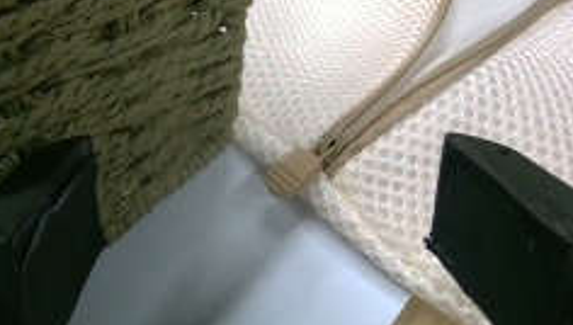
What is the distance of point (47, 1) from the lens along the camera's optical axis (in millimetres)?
75

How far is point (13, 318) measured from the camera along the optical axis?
0.06 meters

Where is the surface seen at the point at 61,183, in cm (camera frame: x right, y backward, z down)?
(-3.3, -7.5, 0.3)

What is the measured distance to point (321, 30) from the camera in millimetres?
215

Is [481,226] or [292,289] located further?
[292,289]

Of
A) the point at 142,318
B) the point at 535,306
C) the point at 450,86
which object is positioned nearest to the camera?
the point at 535,306

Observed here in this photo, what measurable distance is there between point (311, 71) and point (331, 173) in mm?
49

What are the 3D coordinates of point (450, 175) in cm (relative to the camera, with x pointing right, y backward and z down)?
(2.8, -9.5, 0.2)

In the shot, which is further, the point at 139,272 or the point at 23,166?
the point at 139,272

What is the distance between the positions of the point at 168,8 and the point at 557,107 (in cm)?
13.5

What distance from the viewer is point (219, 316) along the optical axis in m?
0.14

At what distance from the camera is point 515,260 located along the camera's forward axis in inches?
3.14

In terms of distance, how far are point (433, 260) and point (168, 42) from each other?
9.6cm

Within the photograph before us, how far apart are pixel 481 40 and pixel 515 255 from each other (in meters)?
0.15

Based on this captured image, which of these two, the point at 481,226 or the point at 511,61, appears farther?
the point at 511,61

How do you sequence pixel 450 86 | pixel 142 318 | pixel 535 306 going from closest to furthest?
pixel 535 306 → pixel 142 318 → pixel 450 86

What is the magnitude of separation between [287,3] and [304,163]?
9.0 cm

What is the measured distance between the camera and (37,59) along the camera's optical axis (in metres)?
0.08

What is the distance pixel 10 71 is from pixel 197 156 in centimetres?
7.8

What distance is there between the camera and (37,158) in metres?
0.08

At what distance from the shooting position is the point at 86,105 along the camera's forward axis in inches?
3.98

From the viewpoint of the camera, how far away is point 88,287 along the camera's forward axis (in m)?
0.13

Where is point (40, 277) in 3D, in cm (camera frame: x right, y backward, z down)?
(-3.3, -6.6, 1.5)
